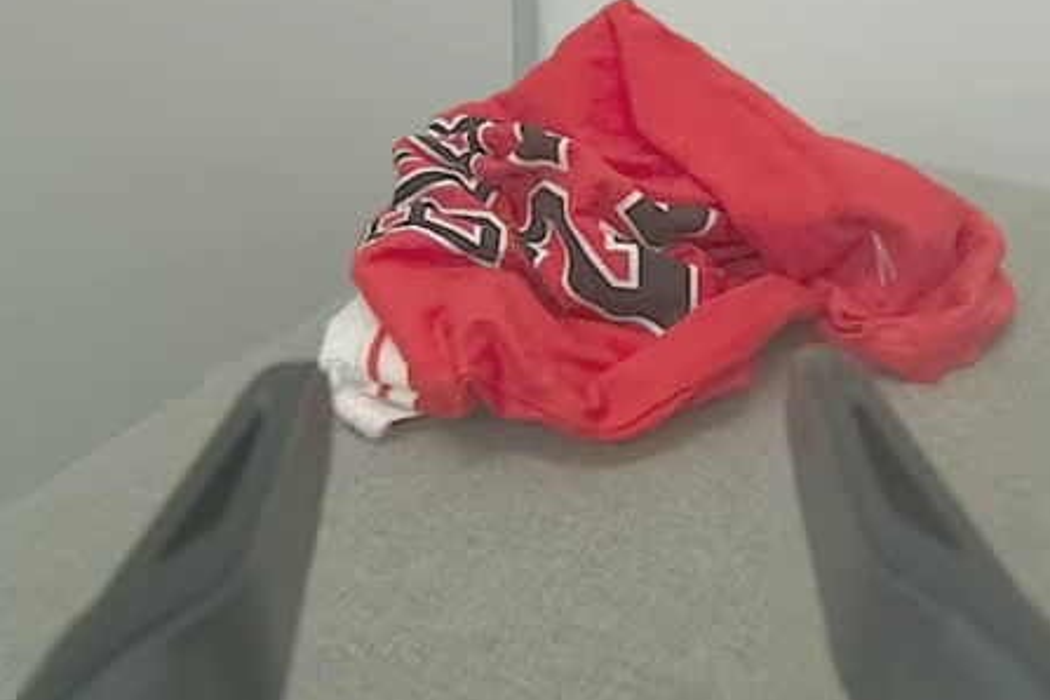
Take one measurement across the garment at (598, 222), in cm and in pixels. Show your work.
Physical size ≈ 19.1 cm
Edges: (356, 269), (908, 164)
Size in the image = √((908 − 356)² + (269 − 164)²) = 562 px
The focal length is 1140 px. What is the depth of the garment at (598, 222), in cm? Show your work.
Depth = focal length × physical size / size in the image = 1140 × 19.1 / 562 = 38.7 cm
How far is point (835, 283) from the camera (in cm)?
39.2
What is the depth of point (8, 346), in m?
0.65
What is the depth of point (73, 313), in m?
0.68
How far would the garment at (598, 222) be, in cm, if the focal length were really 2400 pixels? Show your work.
Depth = focal length × physical size / size in the image = 2400 × 19.1 / 562 = 81.6 cm
